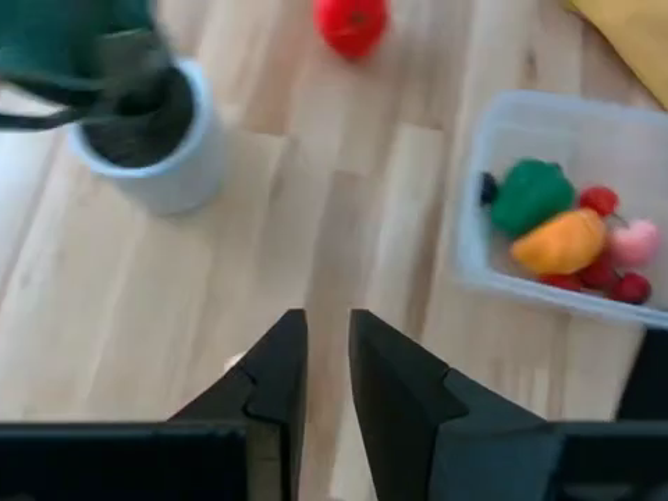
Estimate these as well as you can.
The breadth of the small pink toy fruit at (635,241) is about 3.1 cm.
